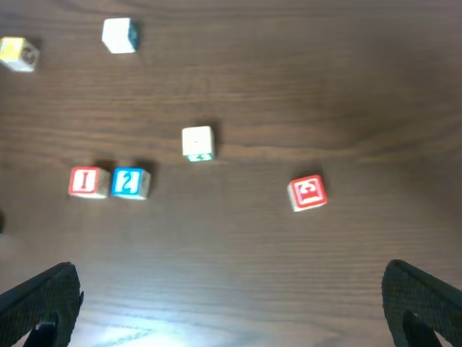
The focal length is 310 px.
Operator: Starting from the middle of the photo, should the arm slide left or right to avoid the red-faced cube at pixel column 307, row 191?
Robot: Left
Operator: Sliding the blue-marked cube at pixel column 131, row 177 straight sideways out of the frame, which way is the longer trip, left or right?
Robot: Right
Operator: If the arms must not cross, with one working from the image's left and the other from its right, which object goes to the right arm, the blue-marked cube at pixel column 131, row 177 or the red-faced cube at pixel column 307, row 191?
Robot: The red-faced cube
